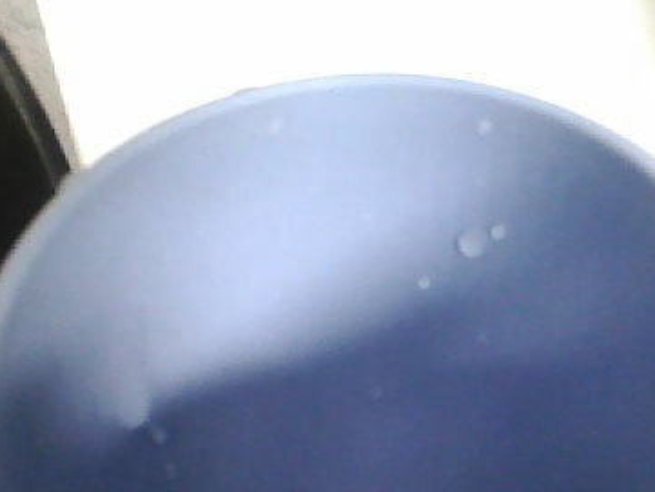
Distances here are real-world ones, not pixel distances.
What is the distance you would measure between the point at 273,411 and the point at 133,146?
0.180ft

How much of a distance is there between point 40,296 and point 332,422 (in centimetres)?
6.9

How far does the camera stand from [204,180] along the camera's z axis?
127 millimetres

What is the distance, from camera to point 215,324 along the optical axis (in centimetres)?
13.7

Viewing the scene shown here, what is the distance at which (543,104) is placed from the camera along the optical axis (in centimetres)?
12.2

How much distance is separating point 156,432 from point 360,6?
0.919 feet

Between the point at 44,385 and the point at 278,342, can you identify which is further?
the point at 278,342

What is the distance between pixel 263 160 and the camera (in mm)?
131

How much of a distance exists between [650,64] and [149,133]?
0.838 ft

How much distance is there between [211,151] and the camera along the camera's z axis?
12.6cm

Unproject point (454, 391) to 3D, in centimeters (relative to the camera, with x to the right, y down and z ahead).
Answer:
(2.2, 2.5, 15.0)

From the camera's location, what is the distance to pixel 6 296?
0.10m

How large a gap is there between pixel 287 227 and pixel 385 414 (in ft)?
0.14

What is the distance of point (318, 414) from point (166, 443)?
0.115 ft

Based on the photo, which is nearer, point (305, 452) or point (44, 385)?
point (44, 385)

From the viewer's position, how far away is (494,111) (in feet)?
0.41

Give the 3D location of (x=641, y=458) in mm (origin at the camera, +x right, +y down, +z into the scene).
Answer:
(39, 26, 108)

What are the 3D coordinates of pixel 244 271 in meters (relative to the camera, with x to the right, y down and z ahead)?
(-0.013, 0.004, 0.138)

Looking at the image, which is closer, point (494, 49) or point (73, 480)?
point (73, 480)

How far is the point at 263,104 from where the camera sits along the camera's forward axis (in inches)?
4.97

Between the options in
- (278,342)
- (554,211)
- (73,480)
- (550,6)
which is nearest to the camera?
(73,480)

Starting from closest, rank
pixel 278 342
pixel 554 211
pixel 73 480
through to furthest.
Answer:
pixel 73 480 → pixel 554 211 → pixel 278 342

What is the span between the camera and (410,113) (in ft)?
0.42
